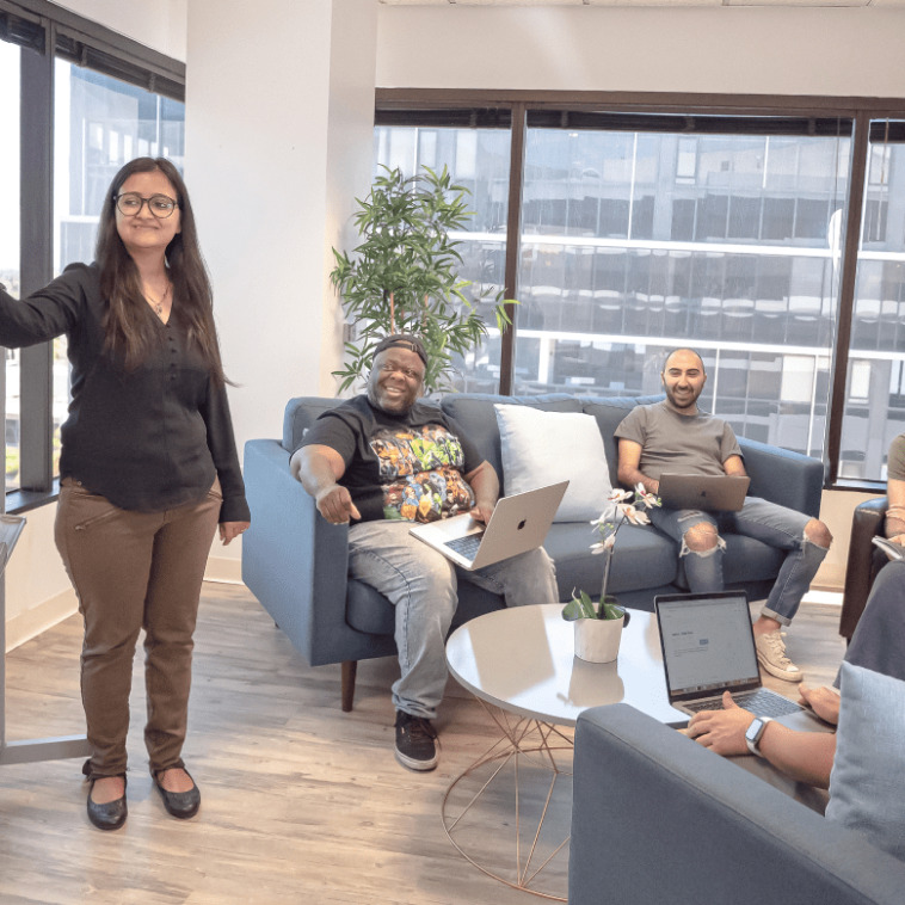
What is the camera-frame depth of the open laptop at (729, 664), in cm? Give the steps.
Opposite edges: (655, 599), (820, 729)
Actual size across the line of sight ≈ 43.7 cm
Size in pixels = √((820 - 655)² + (729 - 599)²) = 210 px
Focal length ≈ 1030 px
Distance = focal length · actual size / size in pixels = 1030 · 43.7 / 210 = 214.3 cm
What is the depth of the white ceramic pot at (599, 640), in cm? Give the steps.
Opposite edges: (574, 638), (621, 638)
Actual size across the line of sight ≈ 11.5 cm
Size in pixels = 621 - 574 = 47 px
Distance = focal length · actual size / size in pixels = 1030 · 11.5 / 47 = 252.0 cm
